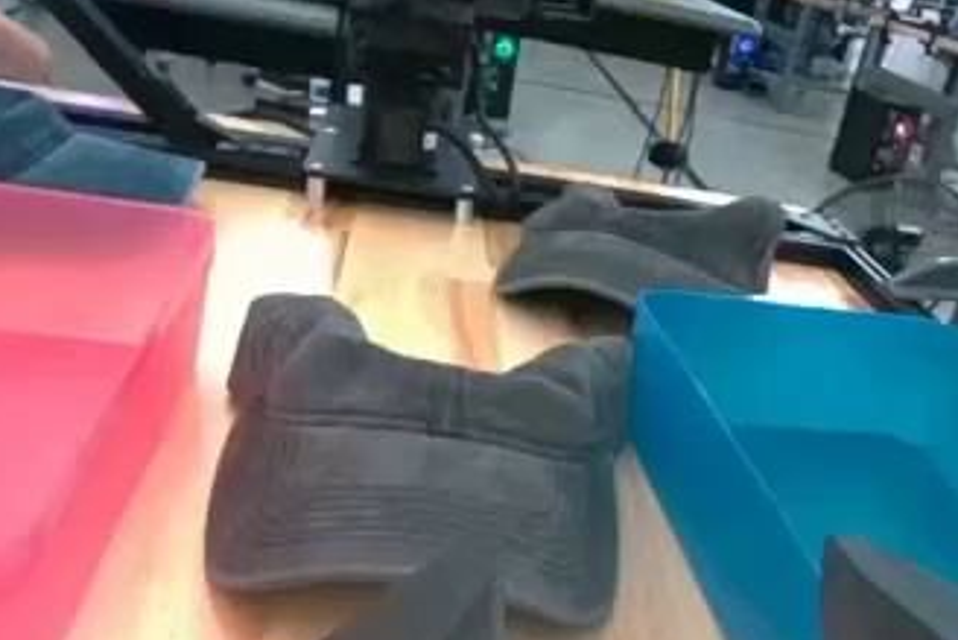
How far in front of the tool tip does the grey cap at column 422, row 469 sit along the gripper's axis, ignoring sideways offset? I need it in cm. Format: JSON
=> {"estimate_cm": 19.5}
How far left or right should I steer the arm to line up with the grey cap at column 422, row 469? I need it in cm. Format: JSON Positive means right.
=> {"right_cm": -6.5}
